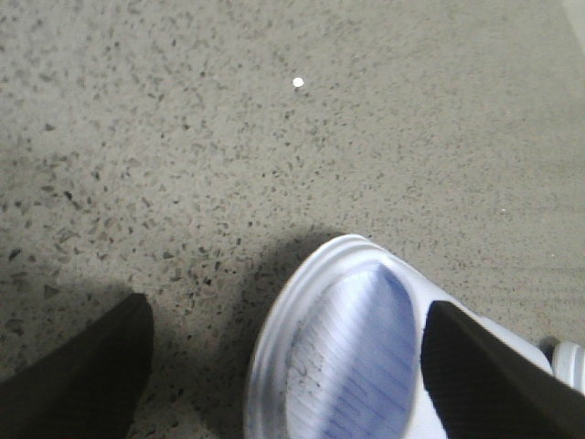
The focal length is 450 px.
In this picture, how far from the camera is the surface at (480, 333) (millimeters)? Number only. 97
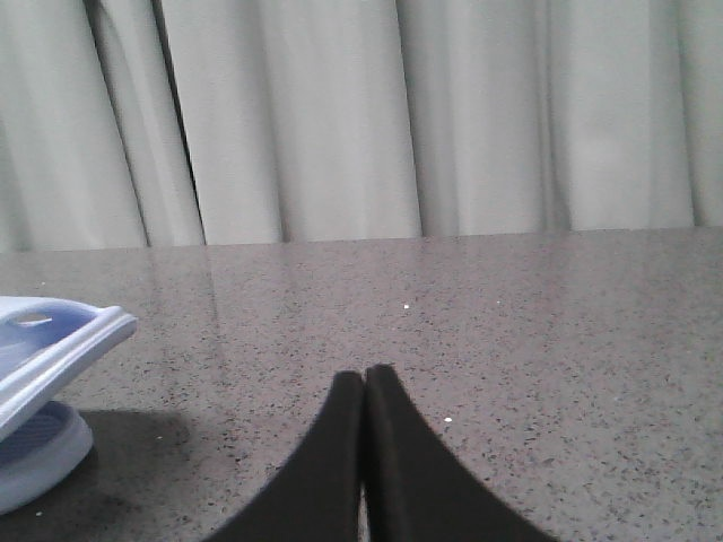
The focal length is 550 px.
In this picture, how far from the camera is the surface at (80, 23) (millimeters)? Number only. 620
